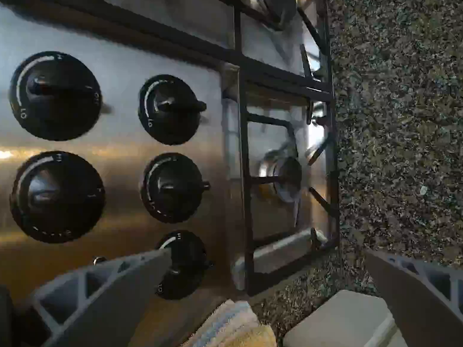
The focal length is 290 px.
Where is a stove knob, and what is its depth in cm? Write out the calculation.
Location: (57, 194)
Endpoints: (14, 184), (102, 211)
Size in pixels = √((102 − 14)² + (211 − 184)²) = 92 px
Real size ≈ 6.7 cm
Depth = focal length × real size / size in pixels = 290 × 6.7 / 92 = 21.1 cm
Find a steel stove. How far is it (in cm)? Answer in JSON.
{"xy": [137, 96], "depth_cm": 25.4}
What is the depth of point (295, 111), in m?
0.436
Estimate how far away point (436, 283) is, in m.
0.078
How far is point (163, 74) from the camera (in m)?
0.273
